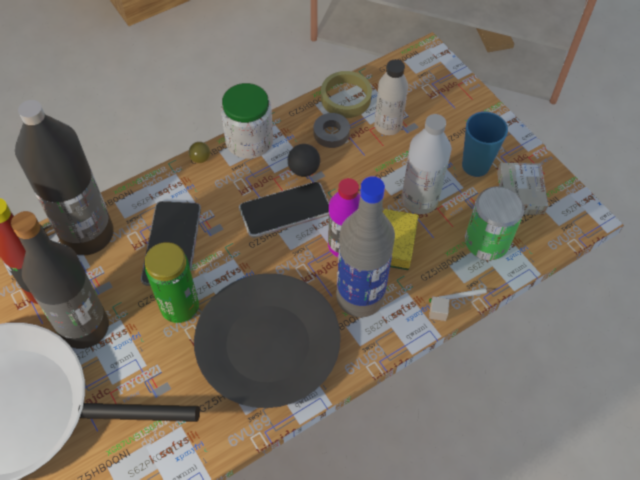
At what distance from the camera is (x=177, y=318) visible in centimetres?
121.1

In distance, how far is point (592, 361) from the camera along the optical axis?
6.564 feet

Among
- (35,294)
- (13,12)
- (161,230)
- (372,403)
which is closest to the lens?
(35,294)

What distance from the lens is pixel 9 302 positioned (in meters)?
1.25

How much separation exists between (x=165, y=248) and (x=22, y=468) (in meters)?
0.36

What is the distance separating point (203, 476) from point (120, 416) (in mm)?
142

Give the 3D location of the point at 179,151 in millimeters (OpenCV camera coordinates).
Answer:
(-410, -259, 2330)

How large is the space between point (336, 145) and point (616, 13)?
166.5 cm

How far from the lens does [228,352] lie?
3.948 ft

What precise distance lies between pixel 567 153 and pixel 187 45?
4.019 feet

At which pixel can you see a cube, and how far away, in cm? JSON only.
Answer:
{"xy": [439, 308], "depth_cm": 122.0}

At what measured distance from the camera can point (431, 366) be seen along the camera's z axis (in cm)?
199.0

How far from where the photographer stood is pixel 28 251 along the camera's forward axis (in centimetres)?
100.5

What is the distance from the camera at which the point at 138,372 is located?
1190 millimetres

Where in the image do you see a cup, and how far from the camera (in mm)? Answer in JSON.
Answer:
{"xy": [478, 151], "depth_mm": 1310}

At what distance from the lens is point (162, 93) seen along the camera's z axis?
2.44 m

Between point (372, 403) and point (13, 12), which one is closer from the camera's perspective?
point (372, 403)

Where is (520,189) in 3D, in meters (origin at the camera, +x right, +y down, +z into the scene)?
(0.335, -0.084, 1.334)

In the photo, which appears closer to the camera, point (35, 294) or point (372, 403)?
point (35, 294)
